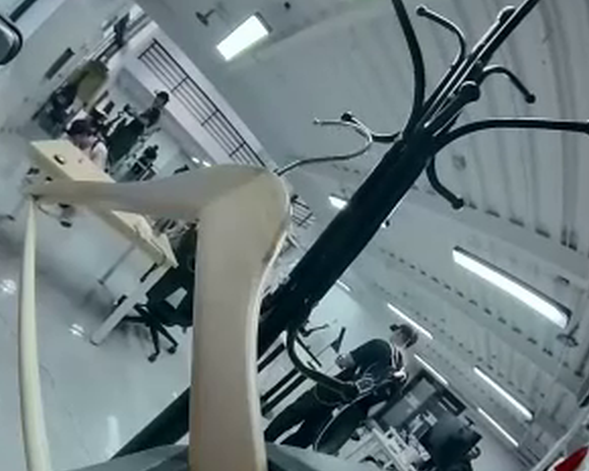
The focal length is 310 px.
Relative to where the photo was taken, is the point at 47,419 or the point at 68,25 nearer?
the point at 47,419

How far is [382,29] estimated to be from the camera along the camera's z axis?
6.762 ft

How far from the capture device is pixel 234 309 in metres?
0.102

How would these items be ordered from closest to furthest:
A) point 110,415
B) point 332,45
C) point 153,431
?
point 153,431, point 110,415, point 332,45

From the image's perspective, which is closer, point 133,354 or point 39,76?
point 133,354

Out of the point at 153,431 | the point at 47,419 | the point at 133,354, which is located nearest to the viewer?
the point at 153,431

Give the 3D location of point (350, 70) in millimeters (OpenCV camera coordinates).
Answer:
(525, -1476, 2670)

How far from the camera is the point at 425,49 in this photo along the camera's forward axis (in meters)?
1.959

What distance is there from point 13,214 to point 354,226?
95.24 inches

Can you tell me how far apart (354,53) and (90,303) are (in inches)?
110.69

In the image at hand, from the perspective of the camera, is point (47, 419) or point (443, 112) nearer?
point (443, 112)

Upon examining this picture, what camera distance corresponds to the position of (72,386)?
1.045 metres

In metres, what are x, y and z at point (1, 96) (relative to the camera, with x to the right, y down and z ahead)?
(-2.713, -1.498, 2.070)

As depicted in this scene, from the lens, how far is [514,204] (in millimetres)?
2349

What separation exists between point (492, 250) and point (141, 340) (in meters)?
3.145

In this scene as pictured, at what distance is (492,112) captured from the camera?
193.7 centimetres

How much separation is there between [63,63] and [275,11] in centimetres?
208.9

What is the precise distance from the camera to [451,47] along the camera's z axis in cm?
179.4

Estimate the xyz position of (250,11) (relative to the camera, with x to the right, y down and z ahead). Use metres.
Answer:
(-0.332, -2.150, 2.644)

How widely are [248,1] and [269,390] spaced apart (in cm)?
421.8

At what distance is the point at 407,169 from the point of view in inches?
15.26

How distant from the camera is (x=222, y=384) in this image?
0.088m

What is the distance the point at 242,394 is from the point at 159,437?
0.372m
